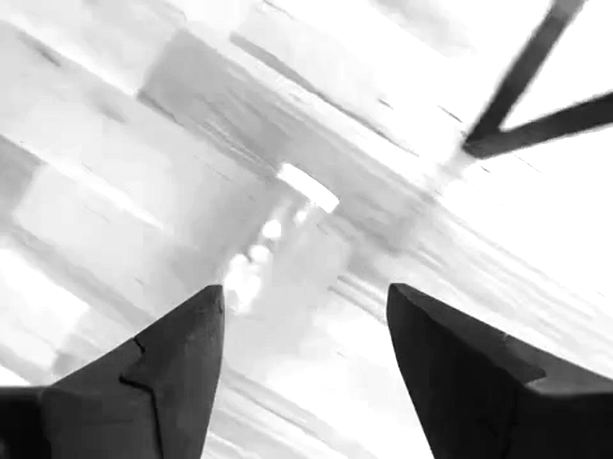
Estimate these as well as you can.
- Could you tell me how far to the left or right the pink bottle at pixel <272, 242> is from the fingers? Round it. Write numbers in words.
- left one centimetre
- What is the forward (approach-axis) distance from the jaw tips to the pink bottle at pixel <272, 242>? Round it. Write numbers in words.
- eight centimetres
